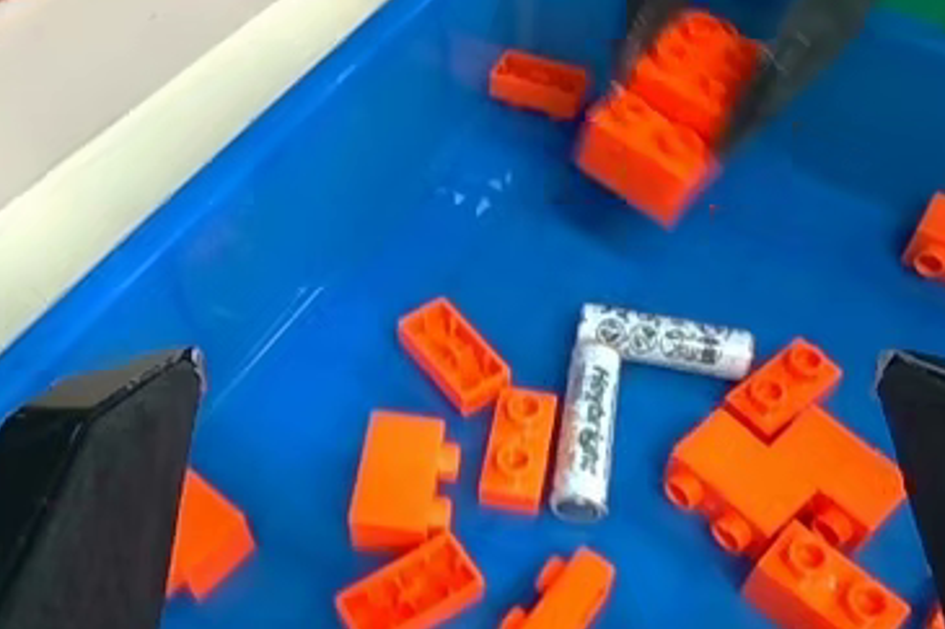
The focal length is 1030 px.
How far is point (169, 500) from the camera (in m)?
0.090
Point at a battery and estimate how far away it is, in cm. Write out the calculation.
Pixel: (677, 342)
Endpoints: (581, 326), (752, 357)
Apparent span = √((752 - 581)² + (357 - 326)²) = 174 px
Real span ≈ 4.4 cm
Depth = focal length × real span / apparent span = 1030 × 4.4 / 174 = 26.0 cm
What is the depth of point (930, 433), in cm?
9.1
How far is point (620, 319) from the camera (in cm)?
26.4
